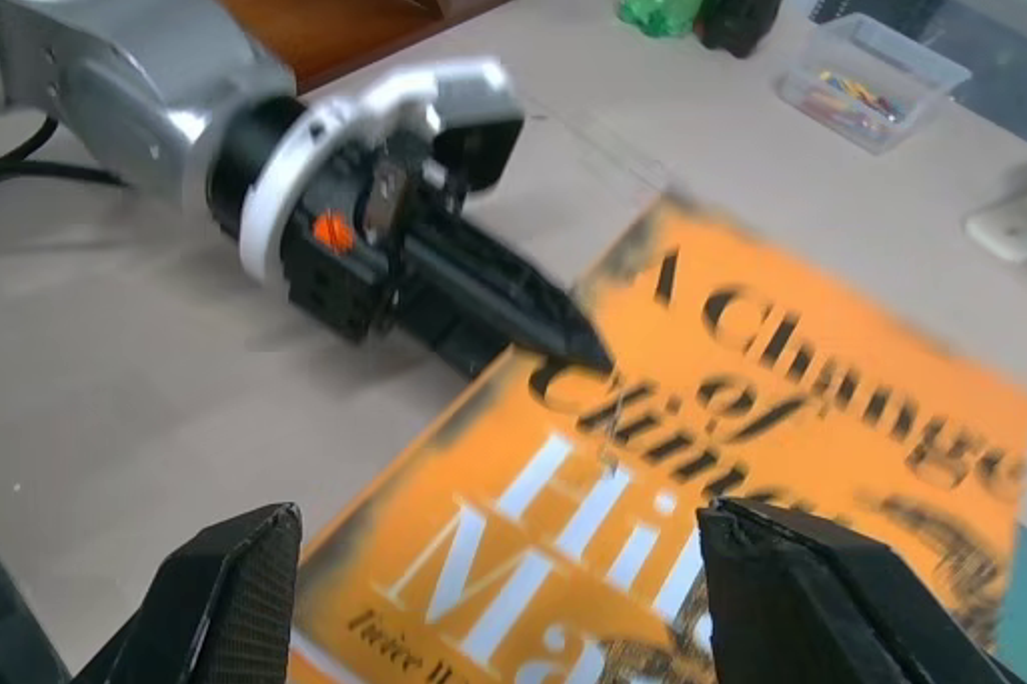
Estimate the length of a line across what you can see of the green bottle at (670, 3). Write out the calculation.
Real size ~ 5.6 cm
Edge pixels: (621, 3), (699, 3)
Apparent size = 699 - 621 = 78 px
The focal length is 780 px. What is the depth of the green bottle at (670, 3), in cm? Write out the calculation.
Depth = focal length * real size / apparent size = 780 * 5.6 / 78 = 56.0 cm
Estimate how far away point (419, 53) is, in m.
0.500
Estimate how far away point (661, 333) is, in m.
0.267
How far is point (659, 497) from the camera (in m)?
0.228
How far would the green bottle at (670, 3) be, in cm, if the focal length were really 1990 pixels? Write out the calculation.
Depth = focal length * real size / apparent size = 1990 * 5.6 / 78 = 142.9 cm
